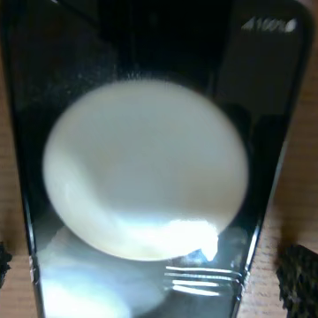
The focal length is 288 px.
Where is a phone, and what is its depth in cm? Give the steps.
Location: (142, 177)
Endpoints: (18, 159), (281, 159)
Span in the image = 281 − 18 = 263 px
Real span ≈ 7.2 cm
Depth = focal length × real span / span in the image = 288 × 7.2 / 263 = 7.9 cm
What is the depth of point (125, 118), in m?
0.071
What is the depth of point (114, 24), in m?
0.064
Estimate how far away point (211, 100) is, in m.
0.070
